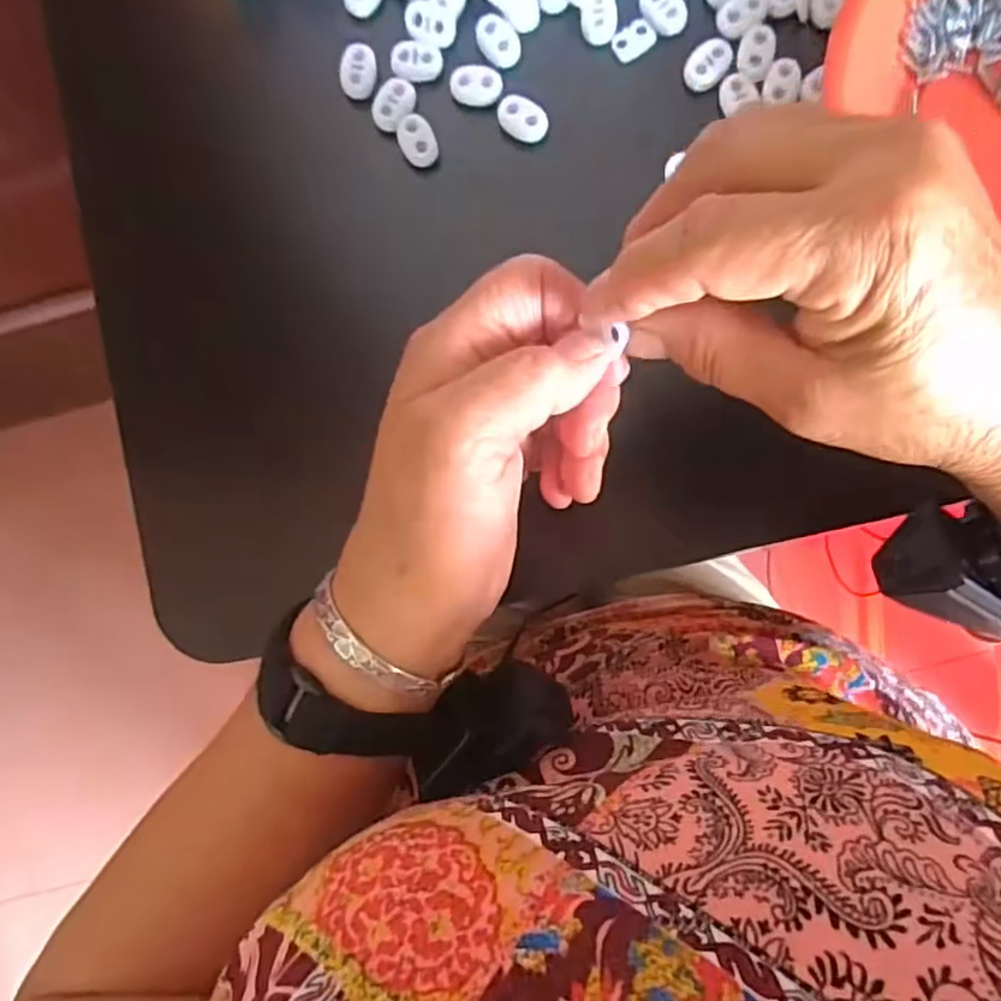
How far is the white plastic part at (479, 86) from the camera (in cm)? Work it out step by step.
Edges: (449, 86), (503, 86)
Real span ≈ 2.4 cm
Apparent span = 503 − 449 = 54 px
Focal length ≈ 720 px
Distance from the camera = focal length × real span ÷ apparent span = 720 × 2.4 ÷ 54 = 32.0 cm
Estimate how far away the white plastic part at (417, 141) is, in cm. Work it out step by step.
Edges: (406, 115), (430, 168)
Real span ≈ 2.6 cm
Apparent span = √((430 − 406)² + (168 − 115)²) = 58 px
Distance from the camera = focal length × real span ÷ apparent span = 720 × 2.6 ÷ 58 = 32.3 cm
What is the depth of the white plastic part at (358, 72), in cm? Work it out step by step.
Edges: (358, 42), (358, 102)
Real span ≈ 2.6 cm
Apparent span = 102 − 42 = 60 px
Distance from the camera = focal length × real span ÷ apparent span = 720 × 2.6 ÷ 60 = 31.2 cm
